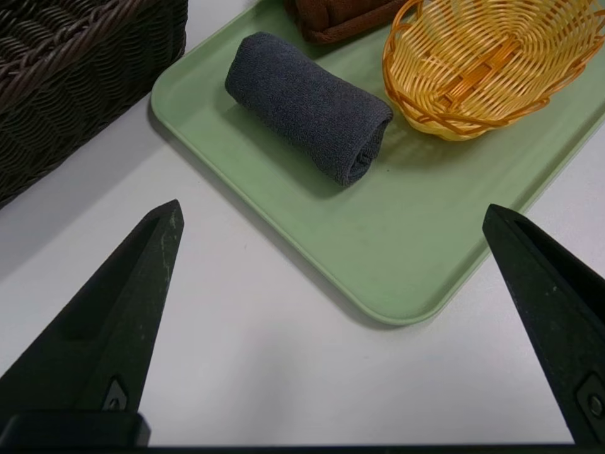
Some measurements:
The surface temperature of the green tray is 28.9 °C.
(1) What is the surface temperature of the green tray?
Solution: 28.9 °C
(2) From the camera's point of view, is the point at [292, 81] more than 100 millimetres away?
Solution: Yes.
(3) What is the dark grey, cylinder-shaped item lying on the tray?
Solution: It is a rolled-up cloth, like a small towel.
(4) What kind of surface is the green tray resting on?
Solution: The tray is resting on a plain, smooth white surface.
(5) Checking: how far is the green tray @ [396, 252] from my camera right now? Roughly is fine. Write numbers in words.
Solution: Two hundred sixty-seven millimetres.
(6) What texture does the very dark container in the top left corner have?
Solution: It has a woven, wicker-like texture.
